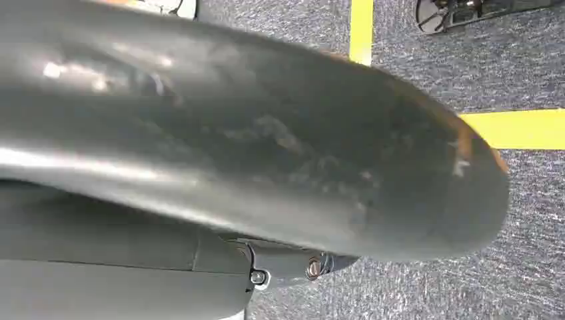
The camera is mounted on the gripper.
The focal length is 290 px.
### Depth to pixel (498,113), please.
464 millimetres.

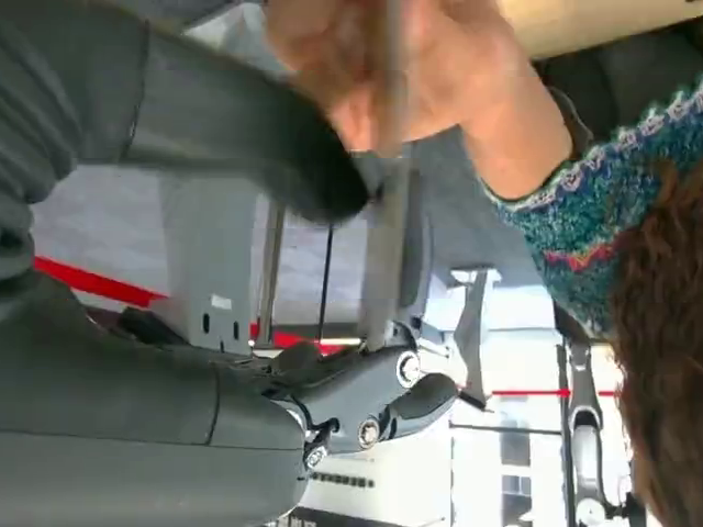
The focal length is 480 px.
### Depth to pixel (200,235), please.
1172 millimetres.

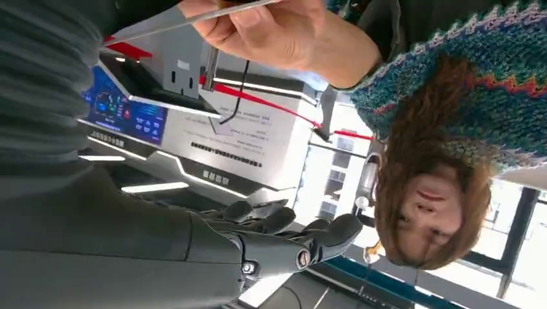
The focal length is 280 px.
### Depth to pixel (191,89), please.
1221 millimetres.

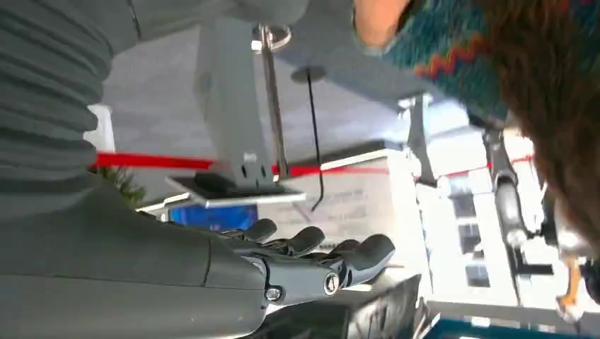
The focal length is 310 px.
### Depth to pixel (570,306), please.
1276 millimetres.

